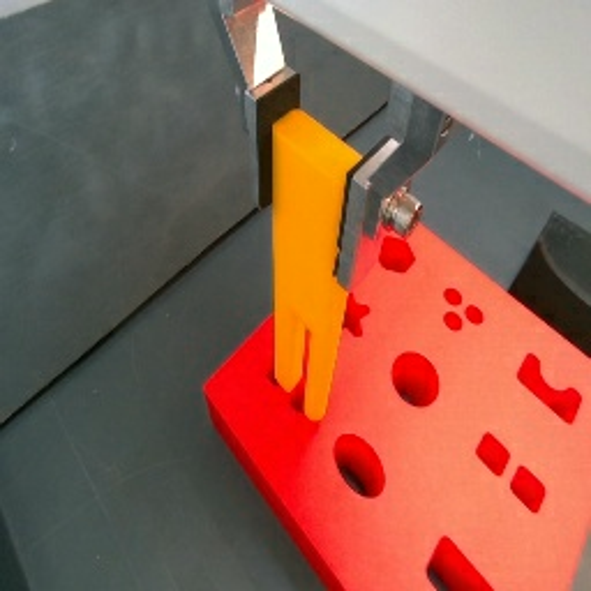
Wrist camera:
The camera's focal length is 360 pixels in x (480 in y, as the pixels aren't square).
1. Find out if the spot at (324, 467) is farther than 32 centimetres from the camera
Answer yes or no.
no
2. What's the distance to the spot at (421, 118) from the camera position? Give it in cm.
About 10.4 centimetres.
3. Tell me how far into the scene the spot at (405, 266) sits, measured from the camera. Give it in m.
Roughly 0.345 metres from the viewpoint.
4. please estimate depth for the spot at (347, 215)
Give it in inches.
It's about 4.7 inches away.
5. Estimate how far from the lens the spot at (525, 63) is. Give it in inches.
It's about 2.3 inches away.
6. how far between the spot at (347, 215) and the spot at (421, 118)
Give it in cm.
3.1 centimetres
